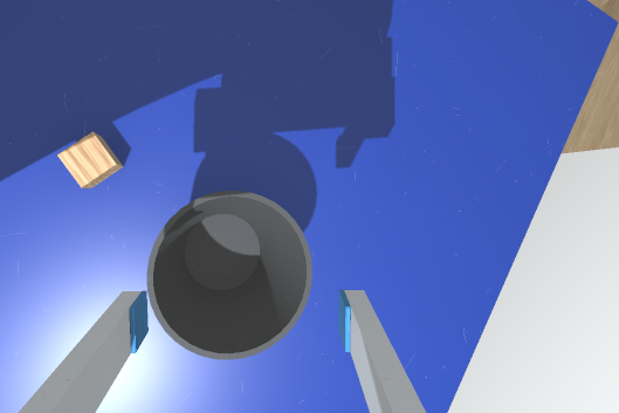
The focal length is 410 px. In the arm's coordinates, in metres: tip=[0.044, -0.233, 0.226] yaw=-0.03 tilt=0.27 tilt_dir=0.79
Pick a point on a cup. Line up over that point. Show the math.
Cup: pixel (229, 275)
Where the gripper would land: (222, 257)
Error right in the picture ≈ 0.005 m
Error up in the picture ≈ -0.013 m
Picture right, in the arm's axes = (cos(yaw), sin(yaw)) = (cos(-0.03), sin(-0.03)) = (1.000, -0.030)
Picture up, in the arm's axes = (-sin(yaw), cos(yaw)) = (0.030, 1.000)
Move = error right × picture right + error up × picture up = 0.005 × (1.000, -0.030) + (-0.013) × (0.030, 1.000) = (0.005, -0.013) m
New position = tip + move = (0.044, -0.233) + (0.005, -0.013) = (0.049, -0.246) m
Length of the move = √(0.005² + (-0.013)²) = 0.014 m
Lined up already (within 0.02 m)? 0.014 < 0.02, so yes
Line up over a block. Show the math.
Block: pixel (90, 160)
Where the gripper would land: (222, 257)
Error right in the picture ≈ -0.083 m
Error up in the picture ≈ 0.065 m
Picture right, in the arm's axes = (cos(yaw), sin(yaw)) = (cos(-0.03), sin(-0.03)) = (1.000, -0.030)
Picture up, in the arm's axes = (-sin(yaw), cos(yaw)) = (0.030, 1.000)
Move = error right × picture right + error up × picture up = -0.083 × (1.000, -0.030) + 0.065 × (0.030, 1.000) = (-0.081, 0.067) m
New position = tip + move = (0.044, -0.233) + (-0.081, 0.067) = (-0.037, -0.166) m
Length of the move = √((-0.081)² + 0.067²) = 0.105 m
Lined up already (within 0.02 m)? 0.105 ≥ 0.02, so no
